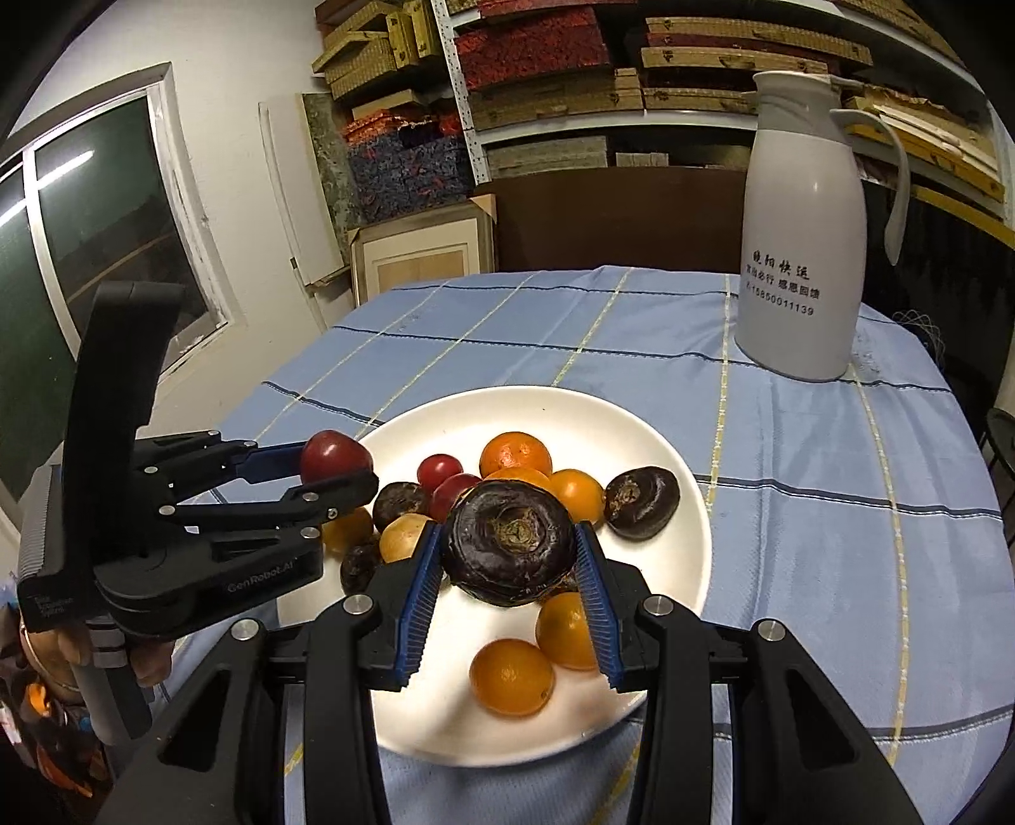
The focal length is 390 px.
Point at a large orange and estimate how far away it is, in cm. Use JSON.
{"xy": [509, 448], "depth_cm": 23.7}
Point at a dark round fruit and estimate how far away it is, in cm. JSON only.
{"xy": [399, 497], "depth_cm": 24.2}
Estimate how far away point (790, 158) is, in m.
0.201
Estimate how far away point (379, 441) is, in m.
0.290
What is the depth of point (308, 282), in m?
1.295
